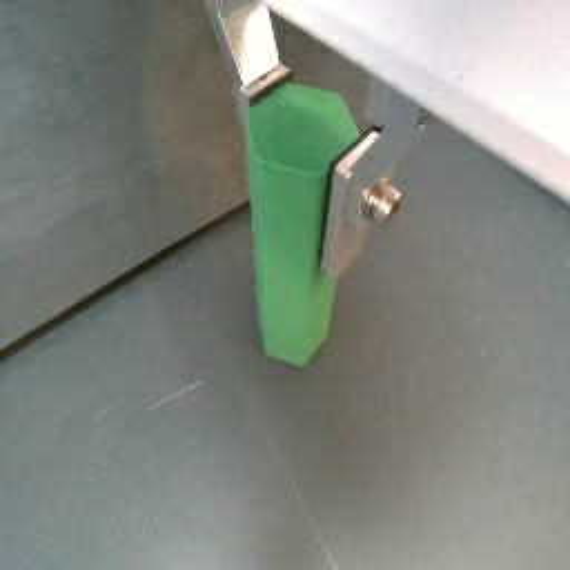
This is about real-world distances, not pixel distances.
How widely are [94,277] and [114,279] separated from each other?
15 millimetres

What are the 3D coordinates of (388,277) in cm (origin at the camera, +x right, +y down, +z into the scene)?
(6.9, -0.5, 21.8)

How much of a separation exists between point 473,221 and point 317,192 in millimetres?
173

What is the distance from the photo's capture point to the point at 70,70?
189 millimetres

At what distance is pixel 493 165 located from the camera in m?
0.268

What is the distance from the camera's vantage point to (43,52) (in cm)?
18.3

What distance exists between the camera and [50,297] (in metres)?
0.195

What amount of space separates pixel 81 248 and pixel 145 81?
83 millimetres

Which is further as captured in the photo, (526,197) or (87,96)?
(526,197)

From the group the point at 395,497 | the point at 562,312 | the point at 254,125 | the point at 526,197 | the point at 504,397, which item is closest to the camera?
the point at 254,125

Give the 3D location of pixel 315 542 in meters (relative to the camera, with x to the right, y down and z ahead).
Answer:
(0.016, 0.084, 0.152)

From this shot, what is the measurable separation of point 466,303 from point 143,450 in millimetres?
191

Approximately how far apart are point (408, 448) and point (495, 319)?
0.280ft

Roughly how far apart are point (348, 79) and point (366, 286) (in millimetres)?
127

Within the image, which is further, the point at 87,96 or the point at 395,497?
the point at 87,96

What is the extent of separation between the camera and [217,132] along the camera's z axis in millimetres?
225

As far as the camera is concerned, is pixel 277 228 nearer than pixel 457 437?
Yes

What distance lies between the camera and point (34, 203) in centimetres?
18.8

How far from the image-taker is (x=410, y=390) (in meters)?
0.184

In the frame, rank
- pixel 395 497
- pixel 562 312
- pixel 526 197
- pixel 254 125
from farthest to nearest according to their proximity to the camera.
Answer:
1. pixel 526 197
2. pixel 562 312
3. pixel 395 497
4. pixel 254 125

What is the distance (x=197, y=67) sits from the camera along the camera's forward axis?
216 millimetres

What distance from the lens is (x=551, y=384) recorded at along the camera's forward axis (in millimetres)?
185

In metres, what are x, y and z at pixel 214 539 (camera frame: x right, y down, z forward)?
(-0.028, 0.083, 0.152)
